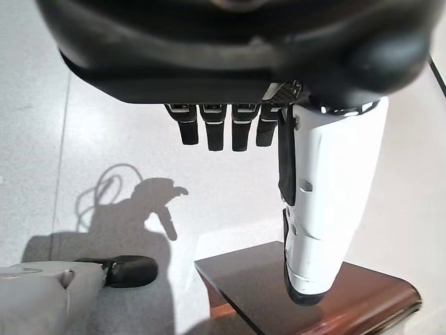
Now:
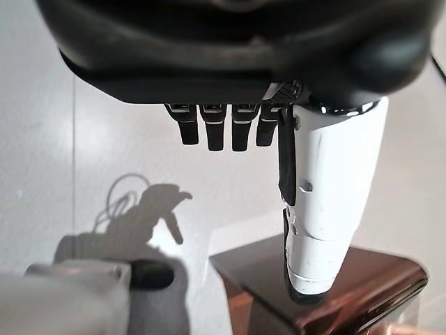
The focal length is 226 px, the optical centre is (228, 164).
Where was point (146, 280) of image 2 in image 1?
[127, 282]
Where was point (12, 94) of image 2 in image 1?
[3, 73]
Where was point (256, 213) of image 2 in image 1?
[247, 220]
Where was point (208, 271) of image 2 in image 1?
[192, 276]
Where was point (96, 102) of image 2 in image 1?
[92, 90]
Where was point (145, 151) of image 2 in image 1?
[139, 145]
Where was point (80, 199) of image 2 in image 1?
[64, 190]
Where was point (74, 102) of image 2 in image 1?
[69, 87]
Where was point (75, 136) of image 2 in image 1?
[66, 123]
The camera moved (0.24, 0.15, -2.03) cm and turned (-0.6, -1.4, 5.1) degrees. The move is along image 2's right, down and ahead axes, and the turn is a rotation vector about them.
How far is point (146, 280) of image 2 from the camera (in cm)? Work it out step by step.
Match in image 1: (127, 282)
Lens distortion: small
With the camera's turn undone = (127, 282) rotated by (0.6, 1.4, -5.1) degrees = (145, 286)
Shift in y = 286 - 280 = 6 px, too small to triangulate
Depth ~ 51.3 cm
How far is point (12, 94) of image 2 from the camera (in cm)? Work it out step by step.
Match in image 1: (3, 73)
Lens distortion: small
With the camera's turn undone = (3, 73) rotated by (0.6, 1.4, -5.1) degrees = (6, 92)
Shift in x = 6 - 12 = -6 px, too small to triangulate
Depth ~ 55.3 cm
